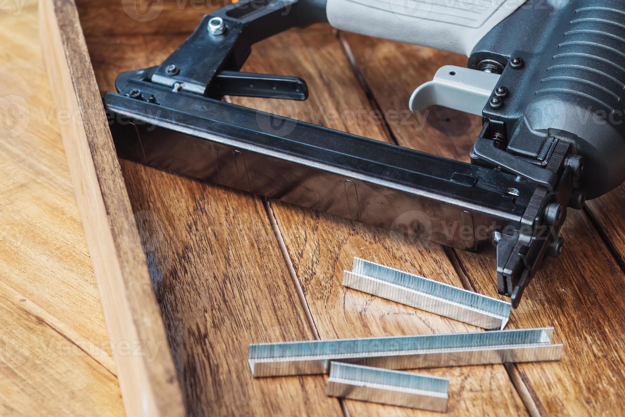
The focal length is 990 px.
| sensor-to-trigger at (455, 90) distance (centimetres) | 43 |
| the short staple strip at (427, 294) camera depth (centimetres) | 39 |
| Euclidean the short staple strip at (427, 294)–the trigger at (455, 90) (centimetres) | 10 |
